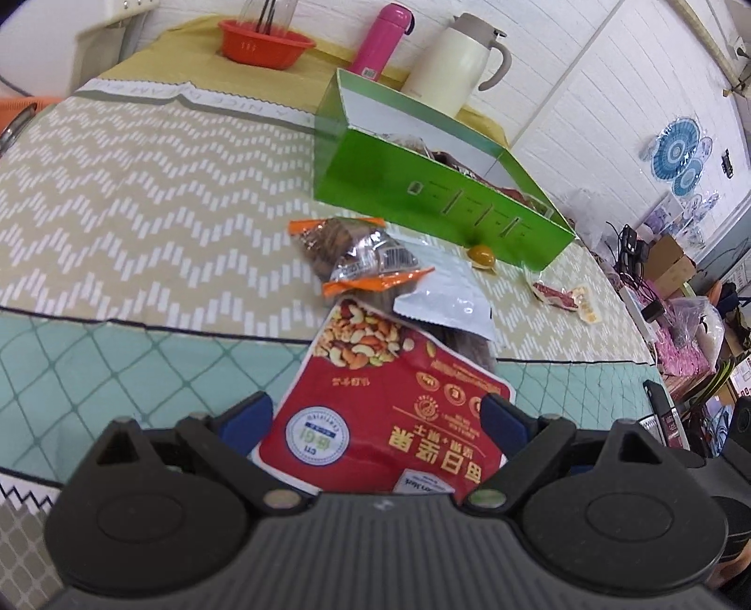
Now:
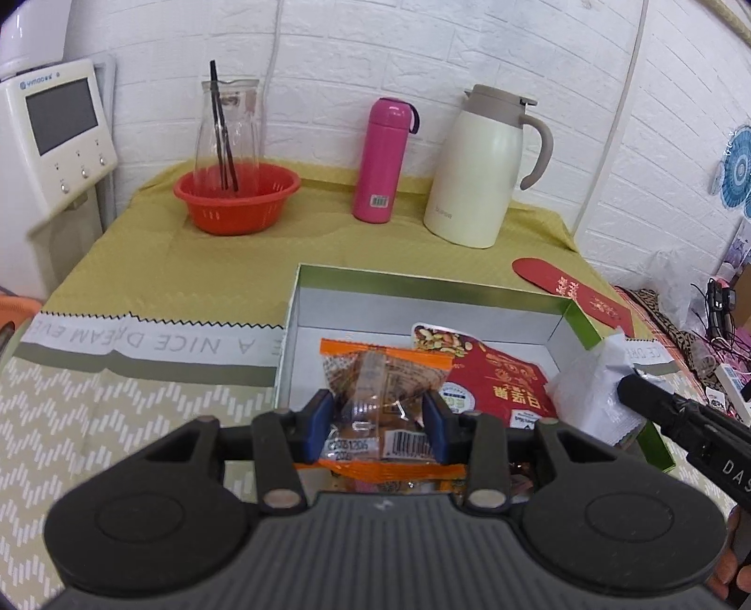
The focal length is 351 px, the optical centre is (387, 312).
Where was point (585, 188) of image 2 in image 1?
[528, 115]
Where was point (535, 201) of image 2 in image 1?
[484, 111]
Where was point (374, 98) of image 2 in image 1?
[386, 3]
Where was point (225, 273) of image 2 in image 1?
[258, 81]
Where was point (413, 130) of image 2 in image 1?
[407, 32]
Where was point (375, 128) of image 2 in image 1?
[381, 22]
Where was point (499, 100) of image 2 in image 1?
[479, 27]
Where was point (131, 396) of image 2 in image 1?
[196, 118]
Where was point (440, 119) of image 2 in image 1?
[428, 31]
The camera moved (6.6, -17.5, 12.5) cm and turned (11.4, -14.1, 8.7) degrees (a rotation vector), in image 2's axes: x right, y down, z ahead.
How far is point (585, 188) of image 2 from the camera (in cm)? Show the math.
Same point in image 1: (528, 115)
Lens distortion: too large to triangulate
Estimated depth ≈ 64.6 cm
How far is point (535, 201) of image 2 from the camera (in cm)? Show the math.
Same point in image 1: (484, 111)
Lens distortion: too large to triangulate
Estimated depth ≈ 65.4 cm
